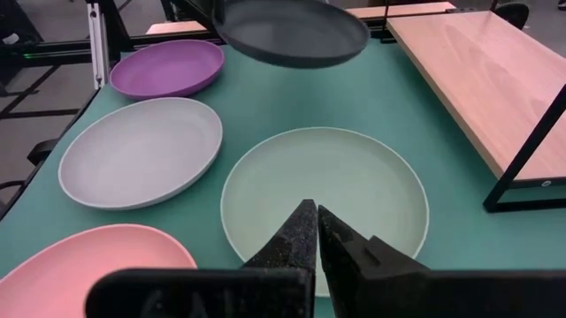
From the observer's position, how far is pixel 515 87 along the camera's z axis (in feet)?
1.160

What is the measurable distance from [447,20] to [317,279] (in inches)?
19.87

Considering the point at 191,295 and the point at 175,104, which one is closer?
the point at 191,295

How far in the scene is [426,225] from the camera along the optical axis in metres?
0.248

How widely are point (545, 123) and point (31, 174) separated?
0.532m

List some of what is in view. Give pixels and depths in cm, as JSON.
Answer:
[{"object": "pale green plate", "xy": [355, 180], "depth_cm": 31.3}]

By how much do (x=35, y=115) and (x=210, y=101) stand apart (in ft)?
7.359

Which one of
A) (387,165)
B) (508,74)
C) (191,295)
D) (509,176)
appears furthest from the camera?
(508,74)

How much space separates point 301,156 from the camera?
33.6 centimetres

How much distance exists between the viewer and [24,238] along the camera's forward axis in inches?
11.30

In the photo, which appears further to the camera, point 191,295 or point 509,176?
point 509,176

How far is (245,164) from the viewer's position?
0.311m

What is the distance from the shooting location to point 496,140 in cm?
28.8

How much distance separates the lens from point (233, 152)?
359mm

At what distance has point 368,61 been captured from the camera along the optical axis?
1.633 feet

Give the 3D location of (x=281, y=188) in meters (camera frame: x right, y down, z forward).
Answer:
(-0.003, 0.030, 0.312)

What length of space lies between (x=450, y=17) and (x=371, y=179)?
15.74 inches

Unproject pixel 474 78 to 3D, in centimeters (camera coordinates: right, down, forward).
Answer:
(24.9, -10.9, 37.2)
